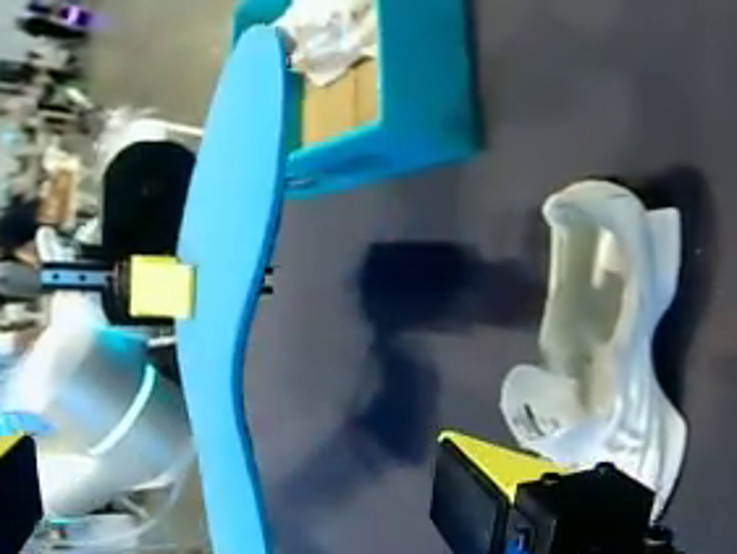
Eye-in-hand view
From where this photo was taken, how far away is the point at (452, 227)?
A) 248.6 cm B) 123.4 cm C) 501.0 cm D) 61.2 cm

D)

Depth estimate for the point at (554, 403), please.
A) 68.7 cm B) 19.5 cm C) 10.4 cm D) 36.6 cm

D)

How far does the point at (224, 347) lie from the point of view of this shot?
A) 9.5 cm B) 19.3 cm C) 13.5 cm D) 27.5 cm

B)

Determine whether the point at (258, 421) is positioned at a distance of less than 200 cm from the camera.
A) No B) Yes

B)

